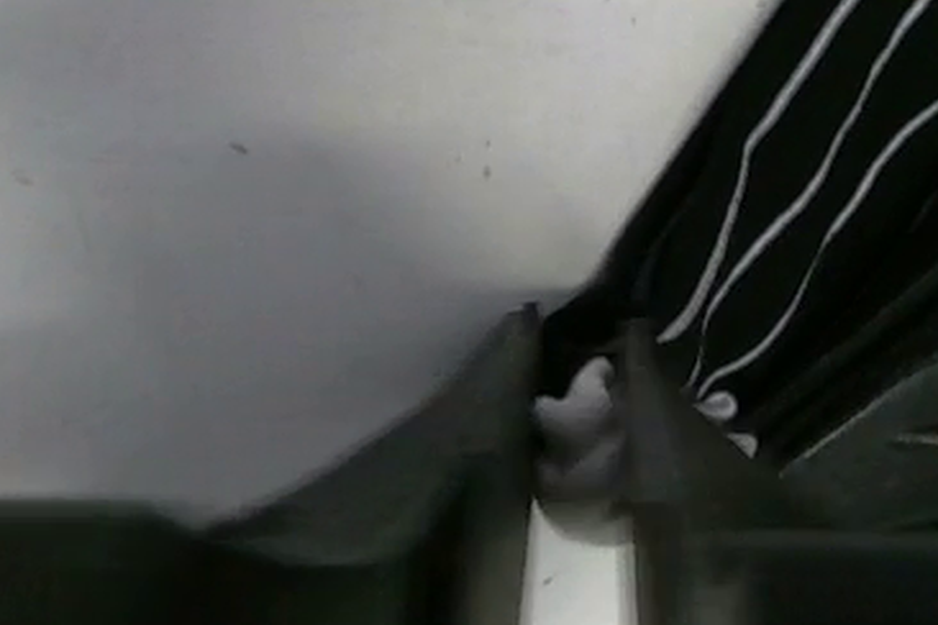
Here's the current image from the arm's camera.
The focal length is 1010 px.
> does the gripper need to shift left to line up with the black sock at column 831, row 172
No
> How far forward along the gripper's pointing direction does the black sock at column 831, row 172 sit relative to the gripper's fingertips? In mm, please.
Approx. 35 millimetres
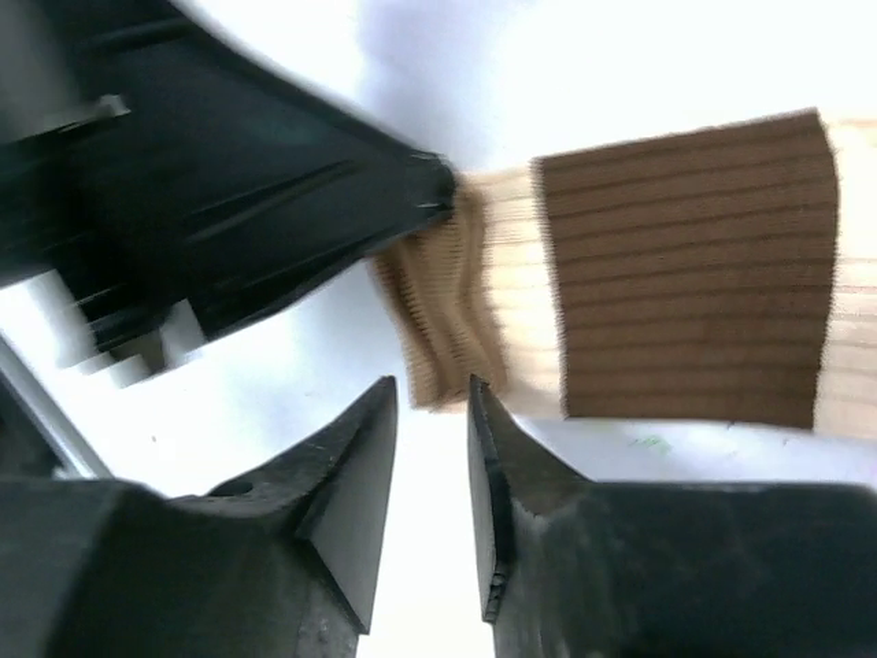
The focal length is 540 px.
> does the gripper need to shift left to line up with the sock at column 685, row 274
No
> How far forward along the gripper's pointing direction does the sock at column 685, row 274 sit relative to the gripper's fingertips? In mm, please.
Approx. 18 millimetres
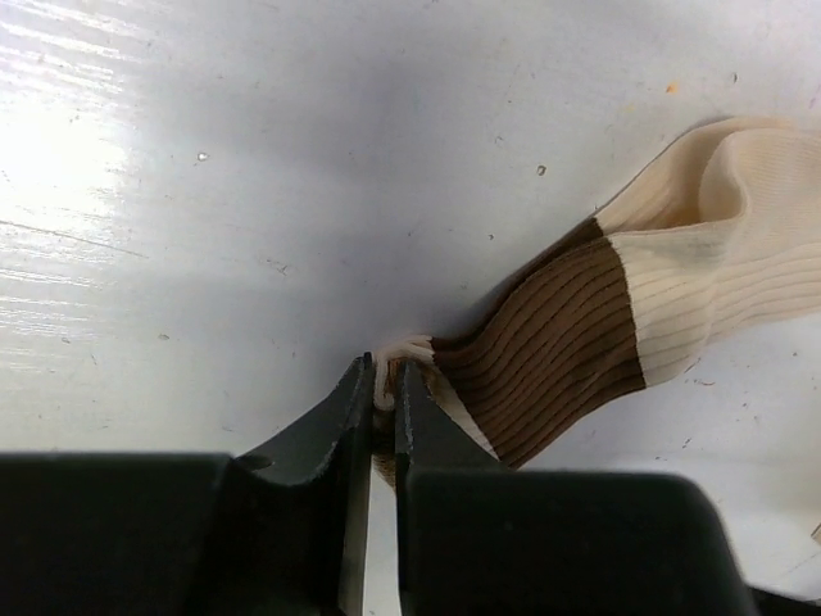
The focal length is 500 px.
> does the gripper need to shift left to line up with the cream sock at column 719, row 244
No
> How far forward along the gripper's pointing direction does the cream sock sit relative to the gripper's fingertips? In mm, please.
Approx. 38 millimetres
